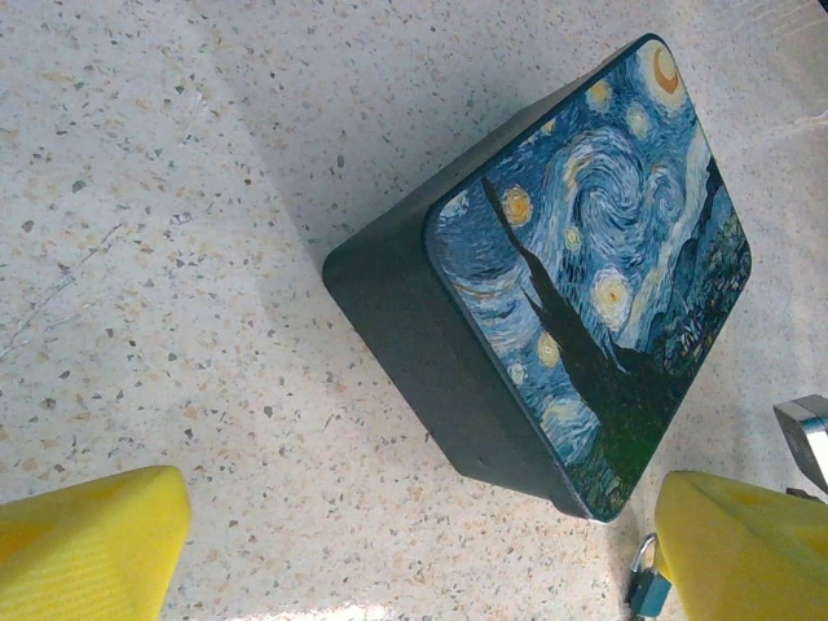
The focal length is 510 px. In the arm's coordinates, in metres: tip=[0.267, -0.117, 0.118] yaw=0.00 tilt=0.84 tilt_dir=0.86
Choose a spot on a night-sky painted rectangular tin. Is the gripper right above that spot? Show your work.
Night-sky painted rectangular tin: at (582, 259)
Spot straight below the gripper: (245, 435)
Offset right in the image ~ 0.091 m
Offset up in the image ~ 0.063 m
Image right, in the arm's axes = (cos(yaw), sin(yaw)) = (cos(0.00), sin(0.00)) = (1.000, 0.000)
Image up, in the arm's axes = (-sin(yaw), cos(yaw)) = (0.000, 1.000)
Move = offset right * image right + offset up * image up = 0.091 * (1.000, 0.000) + 0.063 * (0.000, 1.000) = (0.091, 0.063) m
New position = tip + move = (0.267, -0.117) + (0.091, 0.063) = (0.358, -0.054) m
Length of the move = sqrt(0.091**2 + 0.063**2) = 0.111 m
Lined up (within 0.02 m)? 0.111 >= 0.02, so no
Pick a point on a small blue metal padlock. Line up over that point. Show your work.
Small blue metal padlock: at (646, 586)
Spot straight below the gripper: (245, 435)
Offset right in the image ~ 0.234 m
Offset up in the image ~ -0.100 m
Image right, in the arm's axes = (cos(yaw), sin(yaw)) = (cos(0.00), sin(0.00)) = (1.000, 0.000)
Image up, in the arm's axes = (-sin(yaw), cos(yaw)) = (0.000, 1.000)
Move = offset right * image right + offset up * image up = 0.234 * (1.000, 0.000) + (-0.100) * (0.000, 1.000) = (0.234, -0.100) m
New position = tip + move = (0.267, -0.117) + (0.234, -0.100) = (0.501, -0.217) m
Length of the move = sqrt(0.234**2 + (-0.100)**2) = 0.254 m
Lined up before the move (within 0.02 m)? 0.254 >= 0.02, so no
